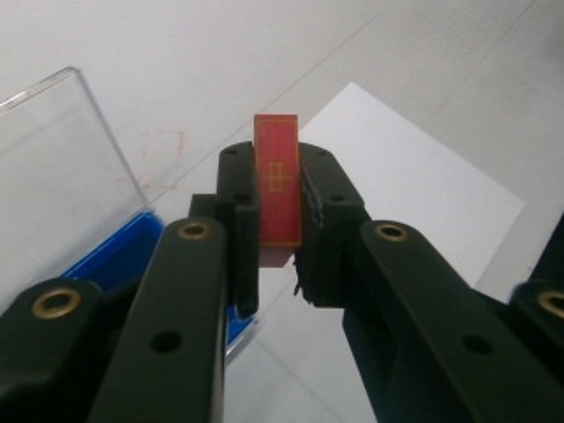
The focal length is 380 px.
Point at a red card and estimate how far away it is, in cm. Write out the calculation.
Pixel: (277, 180)
Edges: (277, 115), (277, 267)
Apparent size = 267 - 115 = 152 px
True size: about 4.4 cm
Depth = focal length * true size / apparent size = 380 * 4.4 / 152 = 11.0 cm
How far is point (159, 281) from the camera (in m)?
0.066
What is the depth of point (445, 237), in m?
0.241
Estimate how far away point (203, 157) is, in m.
0.246
